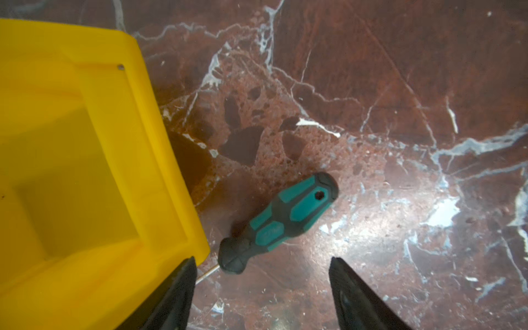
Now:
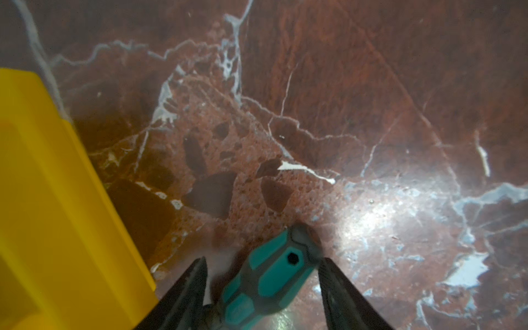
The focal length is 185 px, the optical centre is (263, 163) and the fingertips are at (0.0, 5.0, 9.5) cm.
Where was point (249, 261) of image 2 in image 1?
[280, 198]
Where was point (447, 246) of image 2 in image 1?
[427, 191]
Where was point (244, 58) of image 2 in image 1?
[276, 39]
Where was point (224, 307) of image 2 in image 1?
[255, 233]
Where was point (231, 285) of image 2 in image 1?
[259, 218]
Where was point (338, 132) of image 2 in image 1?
[343, 96]
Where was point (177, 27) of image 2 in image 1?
[228, 15]
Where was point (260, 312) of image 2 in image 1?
[287, 234]
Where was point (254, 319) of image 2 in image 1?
[281, 240]
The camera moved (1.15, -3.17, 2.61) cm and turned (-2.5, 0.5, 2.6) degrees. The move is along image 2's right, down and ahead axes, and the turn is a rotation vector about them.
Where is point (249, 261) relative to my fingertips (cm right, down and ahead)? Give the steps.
In image 1: (280, 198)
Lens distortion: small
With the camera's turn undone = (280, 198) rotated by (2.5, -0.5, -2.6) degrees = (280, 189)
Parallax in y = 189 - 261 = -72 px
Pixels from centre = 189 - 163 = 26 px
Depth = (focal length * move down - pixels from centre * move ahead) / parallax = (185 * (-3.17) - 26 * 2.61) / (-72) = (-586.45 - 67.86) / (-72) = -654.31 / (-72) = 9.1 cm
Right of the camera ≈ -0.7 cm
Down from the camera ≈ 4.5 cm
From the fingertips = (right, down, depth) - fingertips = (-0.7, 4.5, 9.1) - (0.0, 5.0, 9.5) = (-0.7, -0.5, -0.4) cm
Would closing now pinch that exact spot? yes
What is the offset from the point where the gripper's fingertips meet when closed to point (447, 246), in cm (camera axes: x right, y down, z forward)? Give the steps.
In image 1: (427, 191)
Lens distortion: small
With the camera's turn undone = (427, 191) rotated by (2.5, -0.5, -2.6) degrees = (424, 175)
Parallax in y = 175 - 246 = -71 px
Pixels from centre = 175 - 163 = 12 px
Depth = (focal length * move down - pixels from centre * move ahead) / parallax = (185 * (-3.17) - 12 * 2.61) / (-71) = (-586.45 - 31.32) / (-71) = -617.77 / (-71) = 8.7 cm
Right of the camera ≈ 8.7 cm
Down from the camera ≈ 3.7 cm
From the fingertips = (right, down, depth) - fingertips = (8.7, 3.7, 8.7) - (0.0, 5.0, 9.5) = (8.7, -1.3, -0.8) cm
Would closing now pinch that exact spot? no
